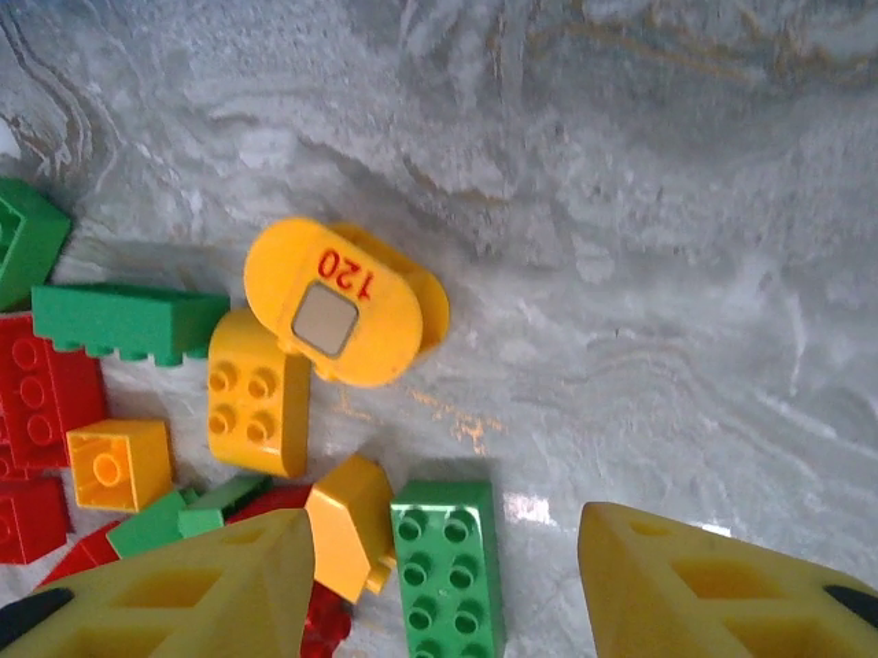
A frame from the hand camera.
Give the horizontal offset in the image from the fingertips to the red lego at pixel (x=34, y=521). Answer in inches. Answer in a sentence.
With respect to the gripper tips, the lateral displacement of the red lego at pixel (x=34, y=521) is 7.1 inches to the left.
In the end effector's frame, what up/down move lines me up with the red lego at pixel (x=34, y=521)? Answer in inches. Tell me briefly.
Shift 4.1 inches down.
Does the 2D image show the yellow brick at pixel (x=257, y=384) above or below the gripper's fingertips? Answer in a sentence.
In the 2D image, the yellow brick at pixel (x=257, y=384) is above the gripper's fingertips.
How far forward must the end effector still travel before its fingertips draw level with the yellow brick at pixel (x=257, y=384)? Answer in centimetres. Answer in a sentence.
The remaining forward travel before the fingers are even with the yellow brick at pixel (x=257, y=384) is 9.2 centimetres.
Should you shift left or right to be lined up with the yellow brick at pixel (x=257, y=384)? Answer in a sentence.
The yellow brick at pixel (x=257, y=384) is positioned to the gripper's left.
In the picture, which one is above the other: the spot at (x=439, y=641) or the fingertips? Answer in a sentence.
The fingertips appear above the spot at (x=439, y=641) in the picture.
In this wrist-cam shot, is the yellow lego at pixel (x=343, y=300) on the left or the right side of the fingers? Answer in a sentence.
Measured against the claw, the yellow lego at pixel (x=343, y=300) lies left.
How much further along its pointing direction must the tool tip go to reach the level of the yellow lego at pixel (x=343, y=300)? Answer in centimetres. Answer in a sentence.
The remaining forward travel before the fingers are even with the yellow lego at pixel (x=343, y=300) is 8.1 centimetres.
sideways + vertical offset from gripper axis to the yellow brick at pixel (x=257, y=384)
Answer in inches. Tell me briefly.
You'd move 2.6 inches to the left and 1.0 inches down.
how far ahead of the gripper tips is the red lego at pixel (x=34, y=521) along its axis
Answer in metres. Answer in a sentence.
In the pointing direction, the distance still to close between the jaws and the red lego at pixel (x=34, y=521) is 0.107 metres.
